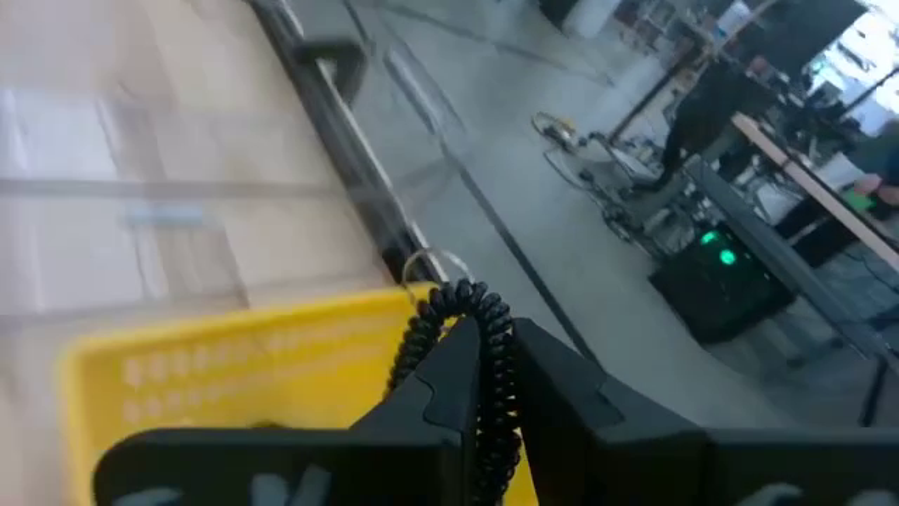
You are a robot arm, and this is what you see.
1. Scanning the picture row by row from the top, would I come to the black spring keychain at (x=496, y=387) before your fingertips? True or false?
false
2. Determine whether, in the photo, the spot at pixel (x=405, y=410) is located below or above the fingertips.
below
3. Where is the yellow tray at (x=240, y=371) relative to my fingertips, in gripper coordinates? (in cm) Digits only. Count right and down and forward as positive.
(-9.8, 5.4, 6.2)
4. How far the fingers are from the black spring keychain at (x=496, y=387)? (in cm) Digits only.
1.5
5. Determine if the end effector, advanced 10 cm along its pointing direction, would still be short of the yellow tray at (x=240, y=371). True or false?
false
